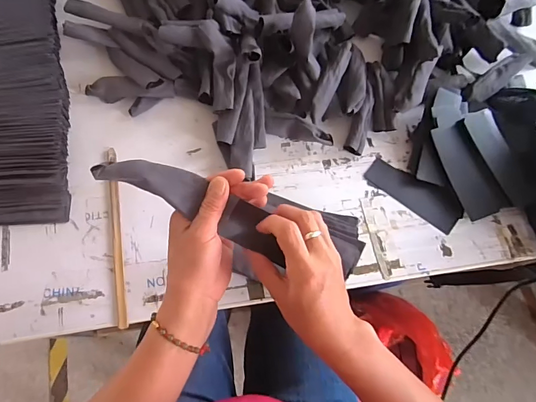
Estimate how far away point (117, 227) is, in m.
0.555
